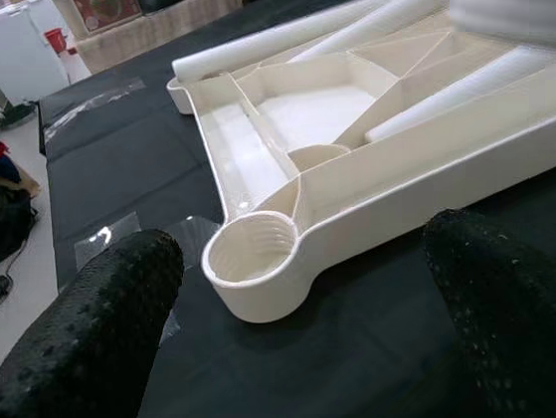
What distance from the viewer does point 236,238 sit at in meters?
0.207

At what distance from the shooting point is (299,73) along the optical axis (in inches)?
16.51

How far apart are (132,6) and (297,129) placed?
118.4cm

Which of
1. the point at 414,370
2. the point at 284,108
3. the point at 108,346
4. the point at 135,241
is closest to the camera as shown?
the point at 108,346

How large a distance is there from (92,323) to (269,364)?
145 millimetres

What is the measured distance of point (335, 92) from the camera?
1.271ft

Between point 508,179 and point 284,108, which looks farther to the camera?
point 284,108

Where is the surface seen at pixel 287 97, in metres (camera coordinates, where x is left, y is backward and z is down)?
(-0.010, -0.409, -0.113)

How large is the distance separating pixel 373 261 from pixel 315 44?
0.999 feet

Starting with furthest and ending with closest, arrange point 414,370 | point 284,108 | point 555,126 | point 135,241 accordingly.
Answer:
point 284,108 → point 555,126 → point 414,370 → point 135,241

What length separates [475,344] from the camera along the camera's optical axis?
3.19 inches

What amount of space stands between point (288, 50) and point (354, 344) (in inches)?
13.99

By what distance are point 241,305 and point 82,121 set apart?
486 millimetres

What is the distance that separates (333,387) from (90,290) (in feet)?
0.452

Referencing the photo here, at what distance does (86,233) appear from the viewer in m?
0.339

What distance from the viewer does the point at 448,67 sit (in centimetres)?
30.2

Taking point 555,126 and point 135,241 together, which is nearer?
point 135,241

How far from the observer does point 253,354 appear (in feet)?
0.659

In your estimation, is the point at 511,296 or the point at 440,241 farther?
the point at 440,241

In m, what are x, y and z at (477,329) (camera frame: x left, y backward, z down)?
(-0.040, -0.080, 0.024)

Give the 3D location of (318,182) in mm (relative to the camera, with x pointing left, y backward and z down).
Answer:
(-23, -229, -15)

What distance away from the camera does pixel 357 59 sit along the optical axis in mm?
386

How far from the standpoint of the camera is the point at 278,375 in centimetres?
18.9
